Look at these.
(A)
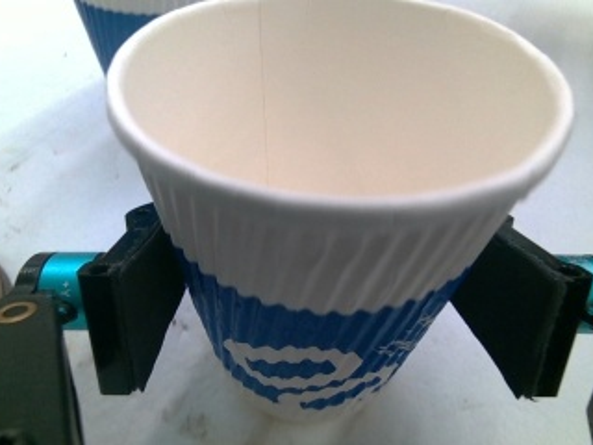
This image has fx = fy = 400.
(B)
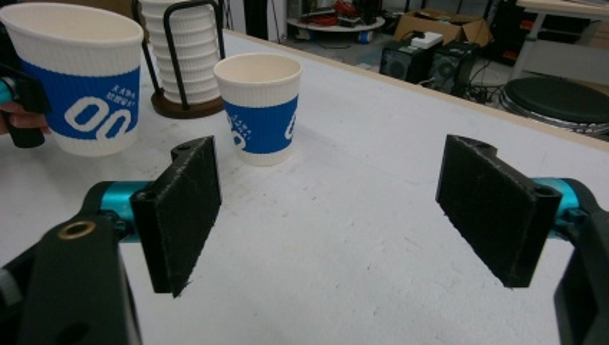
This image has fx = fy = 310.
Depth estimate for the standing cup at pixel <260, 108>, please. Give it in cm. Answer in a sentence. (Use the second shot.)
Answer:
From where the picture was taken, the standing cup at pixel <260, 108> is about 26.7 centimetres away.
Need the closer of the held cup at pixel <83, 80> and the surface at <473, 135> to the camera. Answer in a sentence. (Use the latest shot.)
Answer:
In the depth comparison of the held cup at pixel <83, 80> and the surface at <473, 135>, the closer one is the held cup at pixel <83, 80>.
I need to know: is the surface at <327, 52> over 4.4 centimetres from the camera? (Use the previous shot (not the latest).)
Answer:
yes
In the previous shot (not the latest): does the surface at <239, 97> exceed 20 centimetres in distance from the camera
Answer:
no
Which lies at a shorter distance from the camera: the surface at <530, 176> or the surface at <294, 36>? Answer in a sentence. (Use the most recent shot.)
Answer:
From the camera's viewpoint, the closer of the surface at <530, 176> and the surface at <294, 36> is the surface at <530, 176>.
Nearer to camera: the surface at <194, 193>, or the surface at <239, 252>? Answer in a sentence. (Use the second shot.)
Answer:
Between the surface at <194, 193> and the surface at <239, 252>, the one closer to the camera is the surface at <194, 193>.
